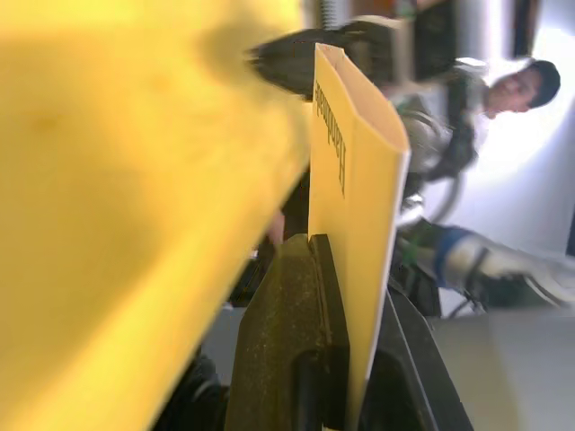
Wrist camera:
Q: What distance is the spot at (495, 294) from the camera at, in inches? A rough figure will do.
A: Roughly 13 in.
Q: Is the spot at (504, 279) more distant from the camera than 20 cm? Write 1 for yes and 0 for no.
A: 1
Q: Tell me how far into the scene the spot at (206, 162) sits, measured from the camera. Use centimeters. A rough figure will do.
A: Roughly 20 cm.
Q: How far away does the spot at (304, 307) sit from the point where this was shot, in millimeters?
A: Roughly 63 mm.
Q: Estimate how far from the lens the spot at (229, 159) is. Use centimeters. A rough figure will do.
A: Roughly 23 cm.
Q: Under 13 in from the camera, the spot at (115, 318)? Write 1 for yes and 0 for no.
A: 1
